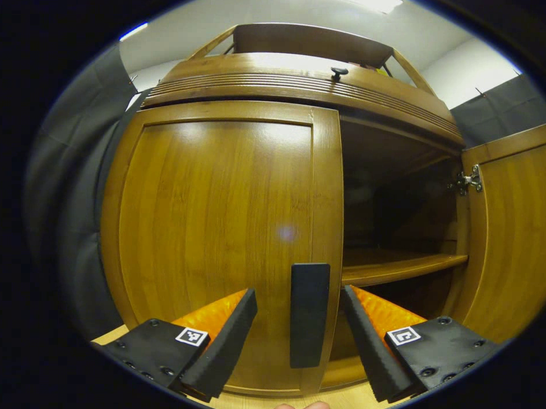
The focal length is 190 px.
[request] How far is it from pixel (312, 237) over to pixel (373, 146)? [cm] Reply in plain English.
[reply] Somewhere around 14.4 cm.
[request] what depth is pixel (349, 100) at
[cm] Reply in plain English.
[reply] Roughly 14.1 cm from the viewpoint.
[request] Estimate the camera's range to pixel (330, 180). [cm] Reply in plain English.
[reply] Roughly 12.7 cm from the viewpoint.
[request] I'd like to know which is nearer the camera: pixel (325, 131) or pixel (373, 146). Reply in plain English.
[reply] Looks like pixel (325, 131).
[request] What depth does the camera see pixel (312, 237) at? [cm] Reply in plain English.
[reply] Approximately 12.1 cm.
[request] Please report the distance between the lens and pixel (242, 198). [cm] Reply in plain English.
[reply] Looks like 12.3 cm.
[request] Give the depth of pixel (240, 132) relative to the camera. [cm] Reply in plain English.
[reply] Its depth is about 13.1 cm.
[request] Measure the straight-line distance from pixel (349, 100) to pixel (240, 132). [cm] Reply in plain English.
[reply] approx 11.0 cm
